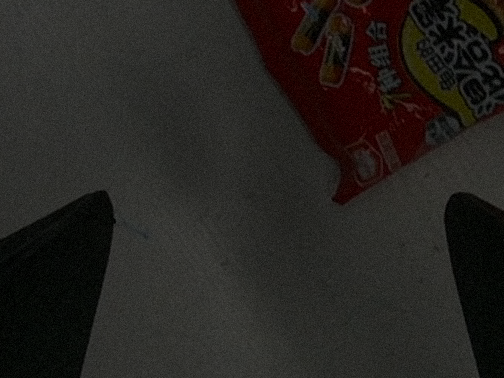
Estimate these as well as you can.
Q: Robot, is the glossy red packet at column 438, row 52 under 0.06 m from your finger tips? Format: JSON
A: {"answer": false}
